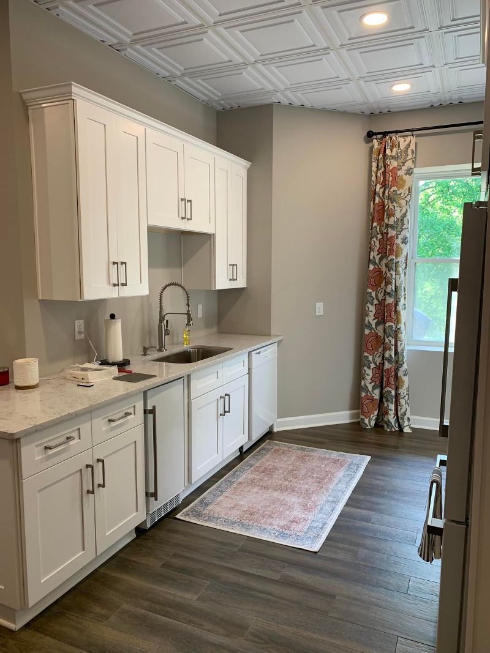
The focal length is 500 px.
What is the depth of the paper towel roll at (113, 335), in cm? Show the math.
Edges: (112, 313), (114, 363)
Physical size ≈ 30.9 cm
Size in the image = √((114 - 112)² + (363 - 313)²) = 50 px
Depth = focal length × physical size / size in the image = 500 × 30.9 / 50 = 309.0 cm
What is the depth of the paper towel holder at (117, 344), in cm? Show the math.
Edges: (113, 313), (109, 365)
Physical size ≈ 31.9 cm
Size in the image = √((113 - 109)² + (365 - 313)²) = 52 px
Depth = focal length × physical size / size in the image = 500 × 31.9 / 52 = 306.7 cm
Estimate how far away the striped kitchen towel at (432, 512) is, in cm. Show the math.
Edges: (435, 466), (431, 563)
Physical size ≈ 30.6 cm
Size in the image = √((435 - 431)² + (563 - 466)²) = 97 px
Depth = focal length × physical size / size in the image = 500 × 30.6 / 97 = 157.7 cm
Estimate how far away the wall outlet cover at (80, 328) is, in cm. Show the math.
Edges: (79, 319), (79, 339)
Physical size ≈ 12.2 cm
Size in the image = 339 - 319 = 20 px
Depth = focal length × physical size / size in the image = 500 × 12.2 / 20 = 305.0 cm
